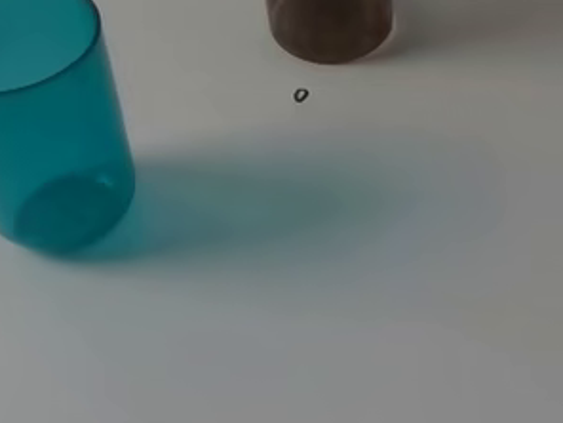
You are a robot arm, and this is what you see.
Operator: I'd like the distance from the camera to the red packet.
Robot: not in view
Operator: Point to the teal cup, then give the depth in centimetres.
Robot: x=23, y=111, 43.4 cm
